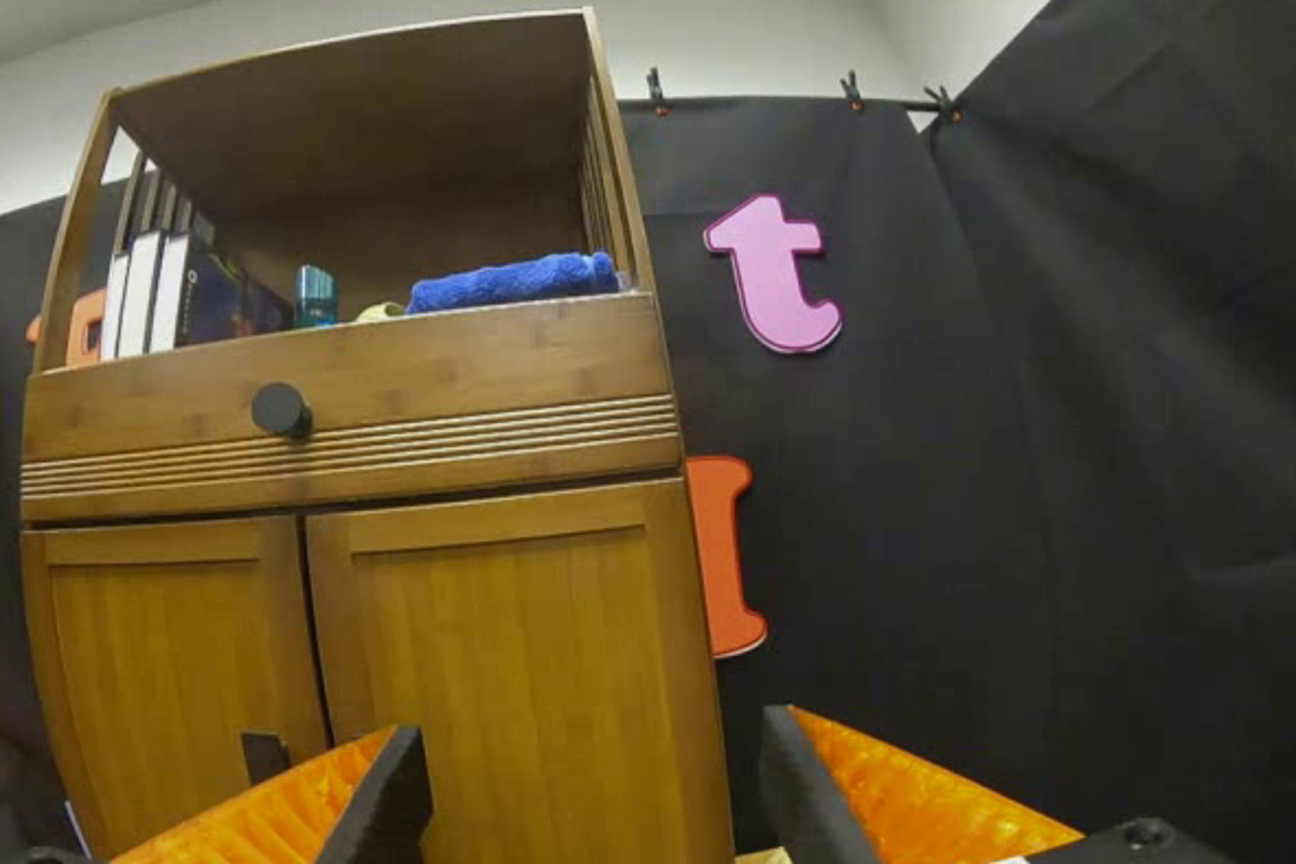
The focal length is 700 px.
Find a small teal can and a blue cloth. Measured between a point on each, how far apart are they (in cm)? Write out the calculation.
Small teal can: pixel (319, 294), depth ~ 90.5 cm
Blue cloth: pixel (562, 273), depth ~ 59.0 cm
Difference in the image plane ~ 34.3 cm
Depth difference = 90.5 - 59.0 = 31.5 cm
Total distance = sqrt(difference in the image plane**2 + depth difference**2) = sqrt(34.3**2 + 31.5**2) = 46.6 cm
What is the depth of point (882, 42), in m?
1.98
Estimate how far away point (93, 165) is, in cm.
68.0
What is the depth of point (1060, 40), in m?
0.85
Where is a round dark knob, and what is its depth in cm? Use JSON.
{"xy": [279, 404], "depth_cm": 50.0}
